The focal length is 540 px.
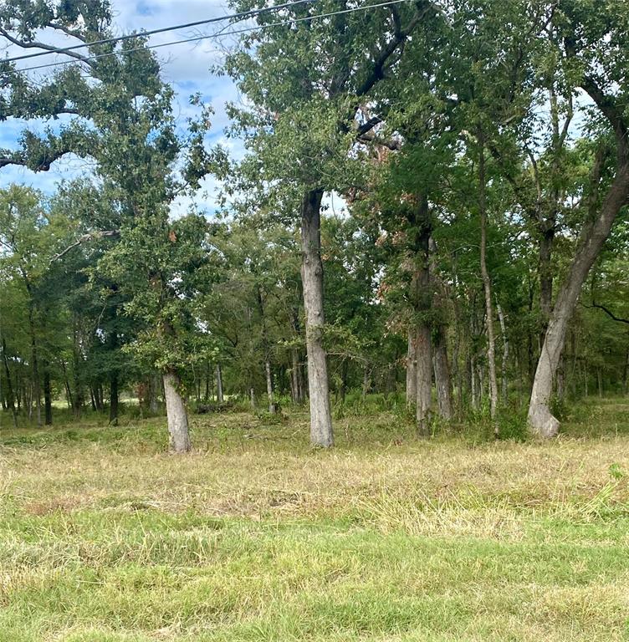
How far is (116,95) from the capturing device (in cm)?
1302

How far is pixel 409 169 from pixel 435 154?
0.76 meters

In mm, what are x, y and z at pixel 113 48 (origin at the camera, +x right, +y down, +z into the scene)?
(-4968, -6745, 13414)

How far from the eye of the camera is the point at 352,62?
12.9 metres

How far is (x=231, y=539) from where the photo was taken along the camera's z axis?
17.3 feet

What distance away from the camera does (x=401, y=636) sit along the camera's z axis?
336cm

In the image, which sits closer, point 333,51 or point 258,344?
point 333,51

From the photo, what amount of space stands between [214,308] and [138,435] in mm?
13078

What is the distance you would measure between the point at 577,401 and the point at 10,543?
26.2m

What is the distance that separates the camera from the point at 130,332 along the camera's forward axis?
27.2m

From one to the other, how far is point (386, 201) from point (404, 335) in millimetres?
6735

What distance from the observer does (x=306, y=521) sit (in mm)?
6023

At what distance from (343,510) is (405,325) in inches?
404

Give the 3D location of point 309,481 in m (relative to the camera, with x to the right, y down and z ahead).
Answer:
(-0.07, 2.33, 7.91)

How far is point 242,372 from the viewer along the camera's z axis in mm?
33969

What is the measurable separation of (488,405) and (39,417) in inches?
927

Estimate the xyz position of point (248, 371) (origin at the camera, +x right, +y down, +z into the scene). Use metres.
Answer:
(-4.06, 3.09, 33.12)

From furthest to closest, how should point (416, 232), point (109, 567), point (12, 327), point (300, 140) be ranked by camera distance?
1. point (12, 327)
2. point (416, 232)
3. point (300, 140)
4. point (109, 567)

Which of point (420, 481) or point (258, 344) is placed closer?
point (420, 481)

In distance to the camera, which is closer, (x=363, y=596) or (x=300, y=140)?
(x=363, y=596)

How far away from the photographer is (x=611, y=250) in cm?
1577

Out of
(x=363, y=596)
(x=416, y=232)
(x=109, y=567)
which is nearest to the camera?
(x=363, y=596)

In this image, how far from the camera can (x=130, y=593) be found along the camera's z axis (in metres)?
4.10
